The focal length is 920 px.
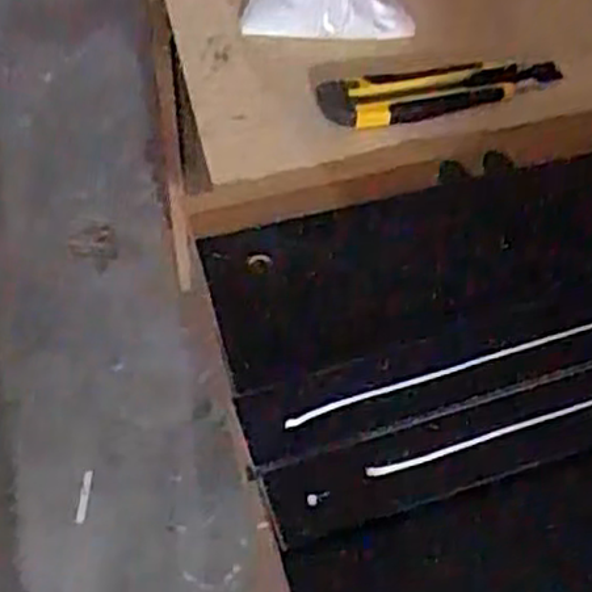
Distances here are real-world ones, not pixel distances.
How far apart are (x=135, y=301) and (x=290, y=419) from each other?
1.05 m

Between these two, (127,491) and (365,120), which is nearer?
(365,120)

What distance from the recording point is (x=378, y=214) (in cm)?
61.2

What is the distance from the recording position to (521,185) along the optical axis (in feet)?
2.03

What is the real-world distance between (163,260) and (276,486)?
3.465ft

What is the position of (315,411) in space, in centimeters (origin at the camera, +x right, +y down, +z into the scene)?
(1.1, 6.7, 52.7)

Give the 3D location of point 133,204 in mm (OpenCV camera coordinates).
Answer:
(-274, -154, 1573)

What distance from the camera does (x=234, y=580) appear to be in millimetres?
1301

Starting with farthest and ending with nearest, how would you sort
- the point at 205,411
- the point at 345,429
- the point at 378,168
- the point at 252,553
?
the point at 205,411 → the point at 252,553 → the point at 378,168 → the point at 345,429

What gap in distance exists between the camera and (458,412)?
52.9 cm

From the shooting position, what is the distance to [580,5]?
2.403 feet

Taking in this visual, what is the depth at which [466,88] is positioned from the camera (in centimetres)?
67.9

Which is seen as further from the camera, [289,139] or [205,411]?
[205,411]

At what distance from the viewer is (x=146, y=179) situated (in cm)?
157.2

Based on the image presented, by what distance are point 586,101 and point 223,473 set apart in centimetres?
86.8

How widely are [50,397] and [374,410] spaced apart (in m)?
1.08

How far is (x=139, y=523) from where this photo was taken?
1360mm

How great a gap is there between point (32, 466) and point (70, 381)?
15.1 centimetres

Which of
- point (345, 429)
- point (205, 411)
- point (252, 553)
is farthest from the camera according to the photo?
point (205, 411)

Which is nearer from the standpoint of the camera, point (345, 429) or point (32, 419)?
point (345, 429)

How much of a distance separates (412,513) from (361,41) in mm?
379

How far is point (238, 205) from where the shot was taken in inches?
25.46

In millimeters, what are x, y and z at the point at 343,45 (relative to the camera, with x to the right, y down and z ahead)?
(36, -191, 716)
